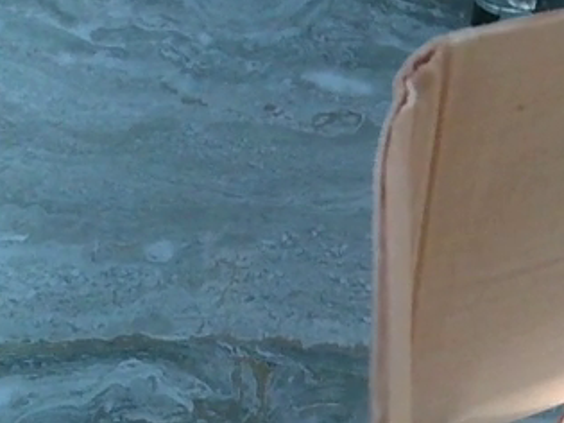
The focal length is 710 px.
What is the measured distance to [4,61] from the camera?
0.343m

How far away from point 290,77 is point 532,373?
0.737 ft

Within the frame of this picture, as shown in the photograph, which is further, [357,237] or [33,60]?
[33,60]

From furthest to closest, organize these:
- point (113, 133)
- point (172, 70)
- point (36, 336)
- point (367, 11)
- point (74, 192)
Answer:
point (367, 11)
point (172, 70)
point (113, 133)
point (74, 192)
point (36, 336)

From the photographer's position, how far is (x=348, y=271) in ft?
0.816

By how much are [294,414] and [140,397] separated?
1.91 inches

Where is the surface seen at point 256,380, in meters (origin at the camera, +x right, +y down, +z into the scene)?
(-0.008, 0.054, 0.223)

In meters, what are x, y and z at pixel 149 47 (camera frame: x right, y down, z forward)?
(-0.060, -0.075, 0.344)

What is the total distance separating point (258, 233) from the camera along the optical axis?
0.264m

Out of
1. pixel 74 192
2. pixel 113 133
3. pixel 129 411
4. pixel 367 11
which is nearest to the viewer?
pixel 129 411

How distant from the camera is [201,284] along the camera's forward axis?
25.0cm

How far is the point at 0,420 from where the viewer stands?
0.222 m

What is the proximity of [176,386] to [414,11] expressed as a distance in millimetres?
224

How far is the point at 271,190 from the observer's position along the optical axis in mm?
278

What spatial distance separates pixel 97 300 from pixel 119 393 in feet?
0.125

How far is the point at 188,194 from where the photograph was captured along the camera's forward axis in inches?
11.01

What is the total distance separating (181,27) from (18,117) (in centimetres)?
8.7

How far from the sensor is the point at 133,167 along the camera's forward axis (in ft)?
0.957

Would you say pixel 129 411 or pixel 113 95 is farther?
pixel 113 95

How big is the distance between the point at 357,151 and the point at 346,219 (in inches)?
1.45

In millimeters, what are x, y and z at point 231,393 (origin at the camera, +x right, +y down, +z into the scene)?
(-15, 57, 221)

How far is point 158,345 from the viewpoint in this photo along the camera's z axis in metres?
0.235

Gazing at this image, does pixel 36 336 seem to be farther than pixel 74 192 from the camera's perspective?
No
